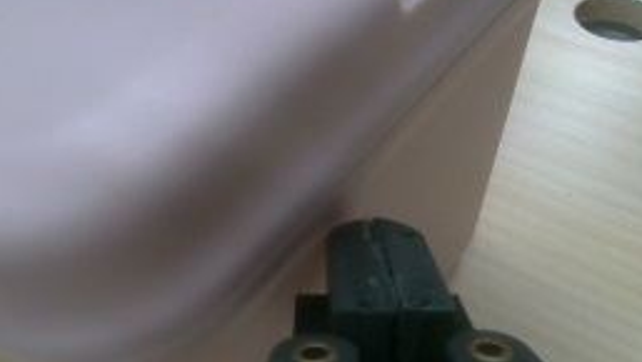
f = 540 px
In this image, the depth of point 158,273 is roughly 0.074 m.
In this image, the depth of point 251,210 is roughly 0.083 m.
In this image, the depth of point 638,38 is roughly 0.325 m.
